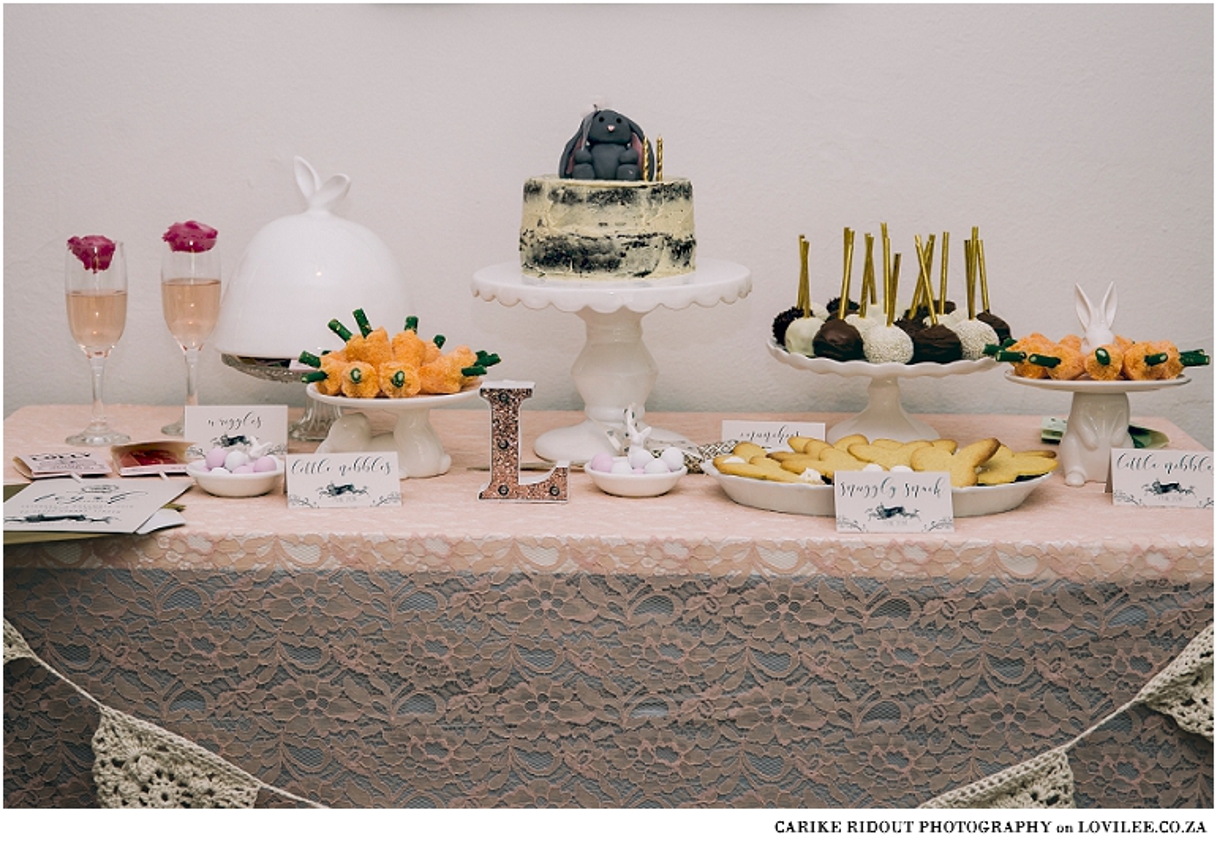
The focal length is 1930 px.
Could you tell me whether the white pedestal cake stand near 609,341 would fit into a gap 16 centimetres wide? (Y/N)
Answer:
N
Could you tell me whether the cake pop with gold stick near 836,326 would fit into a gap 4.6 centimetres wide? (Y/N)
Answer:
Y
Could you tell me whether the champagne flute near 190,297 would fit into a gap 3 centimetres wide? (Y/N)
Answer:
N
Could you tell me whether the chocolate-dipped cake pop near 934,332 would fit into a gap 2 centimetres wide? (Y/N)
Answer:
N
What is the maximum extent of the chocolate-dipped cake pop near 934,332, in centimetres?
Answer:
13.5 centimetres
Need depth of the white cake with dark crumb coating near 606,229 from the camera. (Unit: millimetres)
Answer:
1994 millimetres
